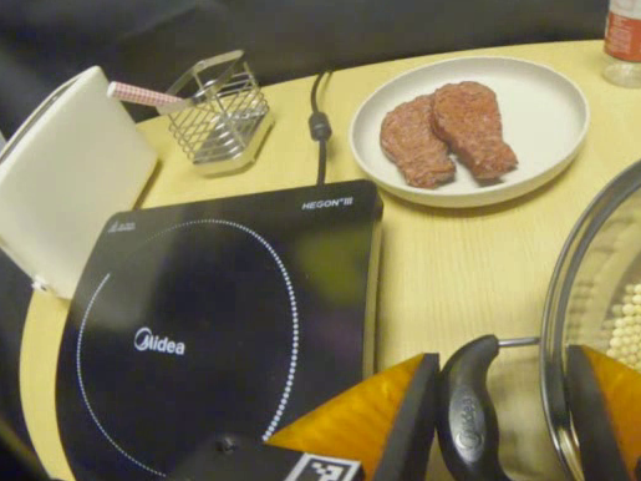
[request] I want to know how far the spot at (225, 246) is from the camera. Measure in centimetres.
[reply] 27.1 cm
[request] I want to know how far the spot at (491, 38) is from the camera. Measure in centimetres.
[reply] 40.7 cm
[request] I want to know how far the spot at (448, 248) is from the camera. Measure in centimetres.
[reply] 26.7 cm
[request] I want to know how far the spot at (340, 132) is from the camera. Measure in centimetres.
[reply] 40.0 cm
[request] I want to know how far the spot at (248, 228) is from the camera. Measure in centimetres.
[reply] 27.5 cm
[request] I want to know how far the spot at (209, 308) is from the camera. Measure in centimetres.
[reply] 24.2 cm
